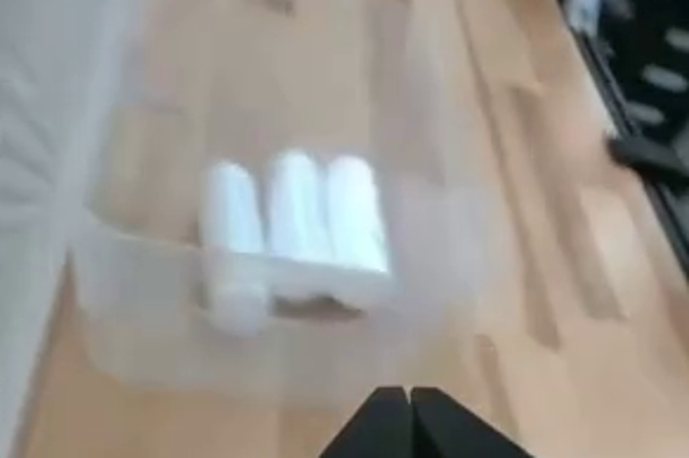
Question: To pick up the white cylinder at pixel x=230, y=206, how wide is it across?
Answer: 25 millimeters

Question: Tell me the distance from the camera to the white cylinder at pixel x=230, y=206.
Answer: 328 millimeters

